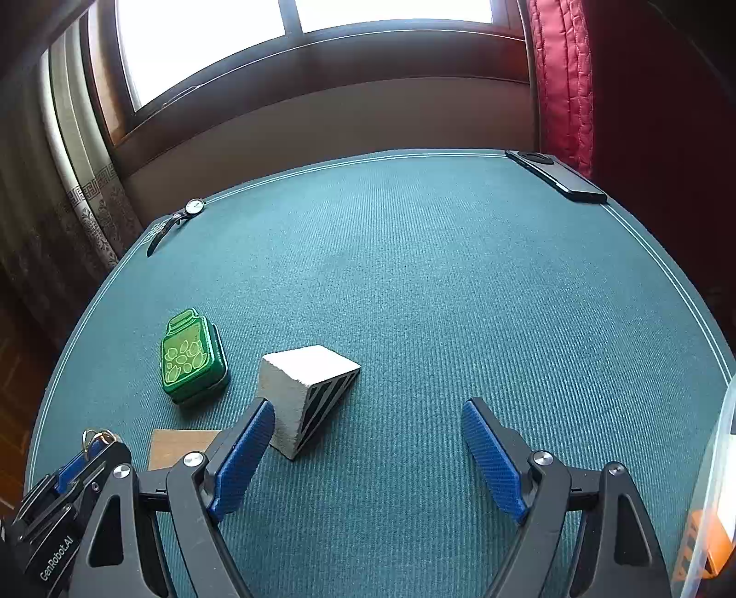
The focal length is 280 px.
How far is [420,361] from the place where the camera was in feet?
0.470

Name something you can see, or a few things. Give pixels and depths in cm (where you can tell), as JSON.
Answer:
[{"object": "green tin", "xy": [191, 361], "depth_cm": 13.9}, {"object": "dark phone", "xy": [557, 177], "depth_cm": 26.5}, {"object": "white wedge", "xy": [294, 382], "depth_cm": 11.1}, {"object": "wooden block", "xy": [182, 449]}]

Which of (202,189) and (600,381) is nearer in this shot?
(600,381)

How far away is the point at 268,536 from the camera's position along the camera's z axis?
0.311 ft

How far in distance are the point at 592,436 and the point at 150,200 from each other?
923mm

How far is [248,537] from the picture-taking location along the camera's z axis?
94 millimetres

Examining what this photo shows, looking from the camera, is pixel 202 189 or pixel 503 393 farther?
pixel 202 189

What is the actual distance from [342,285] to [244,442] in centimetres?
12.6

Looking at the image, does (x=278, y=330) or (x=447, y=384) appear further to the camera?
(x=278, y=330)

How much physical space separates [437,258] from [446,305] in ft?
0.151

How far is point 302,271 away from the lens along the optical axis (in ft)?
0.675

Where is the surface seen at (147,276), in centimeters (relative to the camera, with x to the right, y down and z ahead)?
(-27.4, -5.8, 26.9)

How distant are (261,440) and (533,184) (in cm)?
36.2

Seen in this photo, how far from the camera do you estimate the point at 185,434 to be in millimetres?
117

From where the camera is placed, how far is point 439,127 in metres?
0.465

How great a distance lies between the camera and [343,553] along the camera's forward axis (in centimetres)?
8.9

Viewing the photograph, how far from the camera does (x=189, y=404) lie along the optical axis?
5.62 inches

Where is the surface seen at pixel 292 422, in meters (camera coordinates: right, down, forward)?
(-0.033, 0.042, 0.113)
